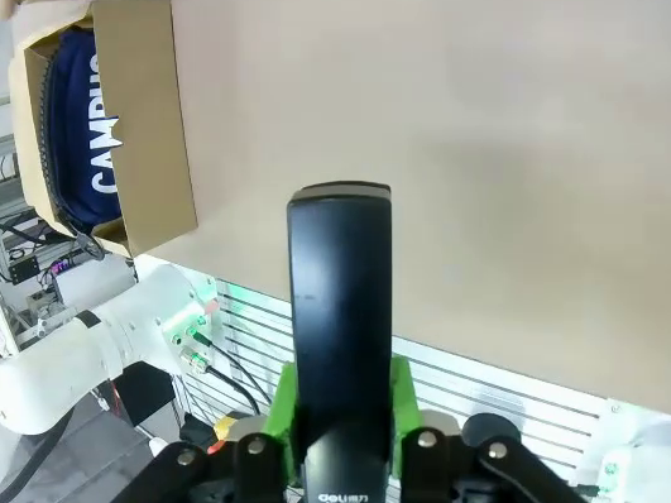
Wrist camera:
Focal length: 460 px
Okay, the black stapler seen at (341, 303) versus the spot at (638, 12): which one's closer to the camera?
black stapler seen at (341, 303)
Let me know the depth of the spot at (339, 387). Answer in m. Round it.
0.12
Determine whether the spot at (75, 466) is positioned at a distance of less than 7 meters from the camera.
Yes
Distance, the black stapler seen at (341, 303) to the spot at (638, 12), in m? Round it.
0.24
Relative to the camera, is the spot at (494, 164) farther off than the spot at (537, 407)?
No
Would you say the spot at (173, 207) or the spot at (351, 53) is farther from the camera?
spot at (173, 207)
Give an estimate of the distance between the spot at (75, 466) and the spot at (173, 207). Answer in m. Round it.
3.80
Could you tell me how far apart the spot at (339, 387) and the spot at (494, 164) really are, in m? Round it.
0.21
